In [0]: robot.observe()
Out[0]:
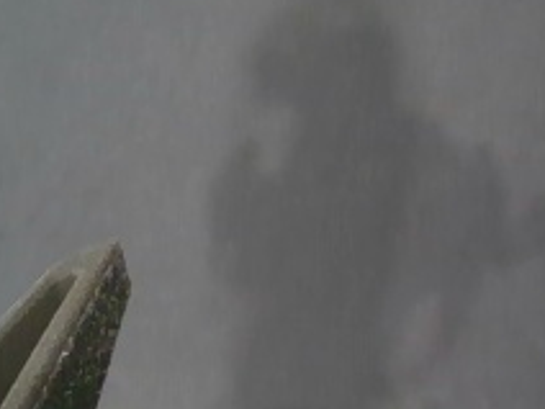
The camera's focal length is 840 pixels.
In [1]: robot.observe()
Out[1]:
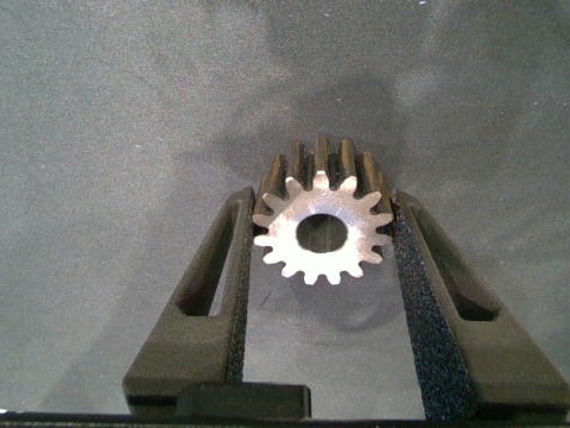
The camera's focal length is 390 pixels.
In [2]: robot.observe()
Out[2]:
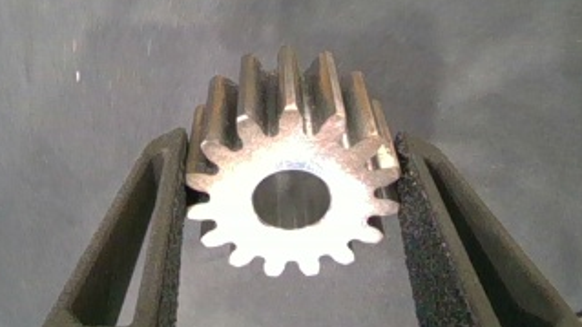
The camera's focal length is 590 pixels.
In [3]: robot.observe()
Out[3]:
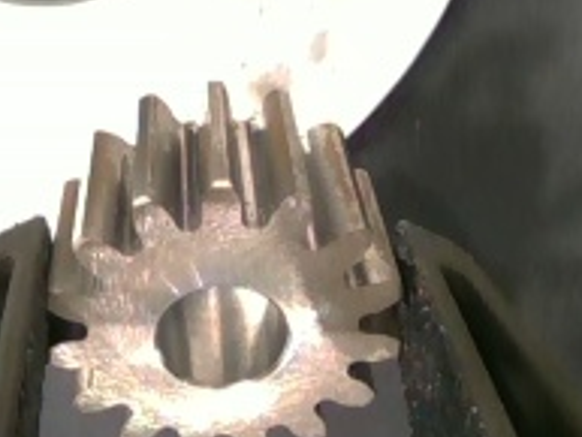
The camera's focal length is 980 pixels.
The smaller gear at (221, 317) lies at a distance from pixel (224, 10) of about 62 mm.
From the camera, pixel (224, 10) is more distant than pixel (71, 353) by 49 mm.
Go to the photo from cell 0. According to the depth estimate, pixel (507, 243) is 379 mm from the camera.
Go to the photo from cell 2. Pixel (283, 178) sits 115 mm from the camera.
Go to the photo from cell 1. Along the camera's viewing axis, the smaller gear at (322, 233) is 122 mm out.
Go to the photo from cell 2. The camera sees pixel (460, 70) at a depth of 188 mm.
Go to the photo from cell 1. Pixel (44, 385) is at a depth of 218 mm.
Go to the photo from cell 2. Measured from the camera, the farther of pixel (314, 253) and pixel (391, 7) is pixel (391, 7).
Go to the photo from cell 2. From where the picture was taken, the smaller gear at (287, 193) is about 116 mm away.
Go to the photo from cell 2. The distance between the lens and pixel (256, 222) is 115 mm.
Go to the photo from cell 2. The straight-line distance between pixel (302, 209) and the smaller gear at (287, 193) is 4 mm.
